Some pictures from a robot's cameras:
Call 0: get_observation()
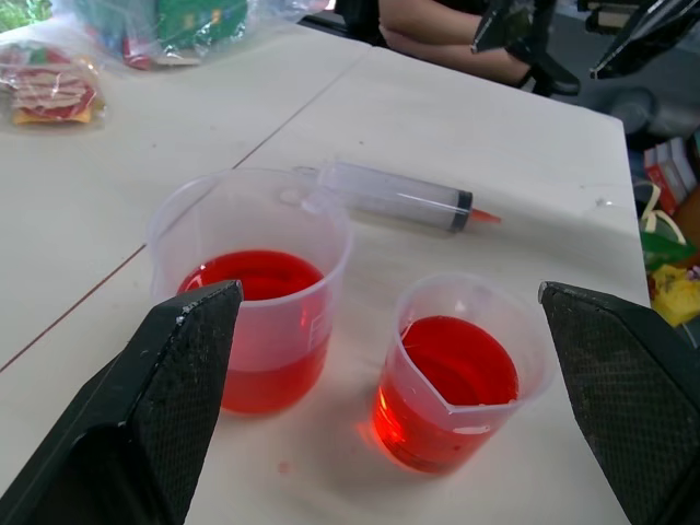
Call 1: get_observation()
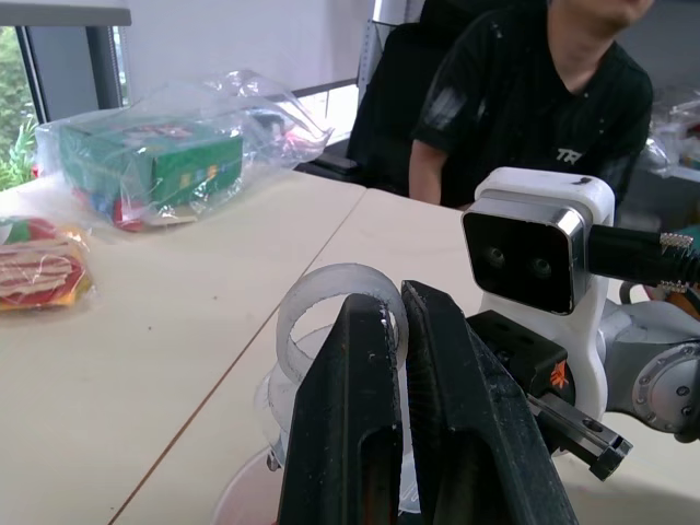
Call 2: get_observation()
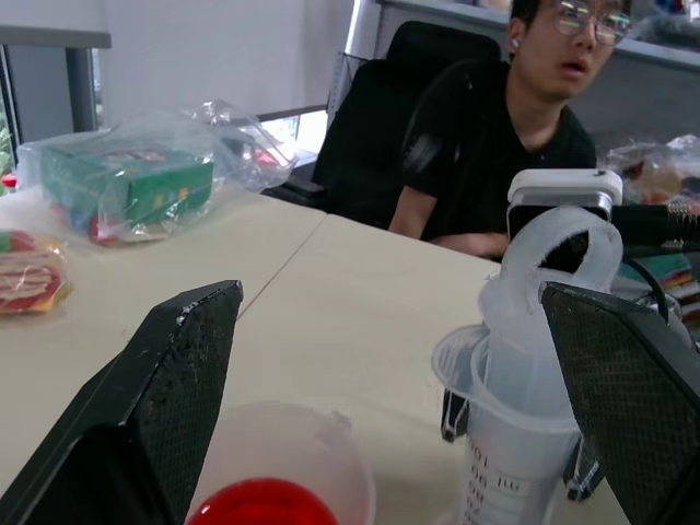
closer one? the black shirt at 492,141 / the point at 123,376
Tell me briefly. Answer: The point at 123,376 is in front.
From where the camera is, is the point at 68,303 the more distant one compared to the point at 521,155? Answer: No.
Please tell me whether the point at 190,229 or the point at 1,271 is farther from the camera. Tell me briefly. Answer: That would be the point at 190,229.
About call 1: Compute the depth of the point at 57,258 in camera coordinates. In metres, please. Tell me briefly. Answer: Maybe 0.355 m.
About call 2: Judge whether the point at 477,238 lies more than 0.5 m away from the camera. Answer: Yes.
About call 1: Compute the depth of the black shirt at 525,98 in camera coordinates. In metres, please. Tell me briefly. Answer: It's 0.879 m away.
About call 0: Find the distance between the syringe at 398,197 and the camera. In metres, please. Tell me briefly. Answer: Approximately 0.371 m.
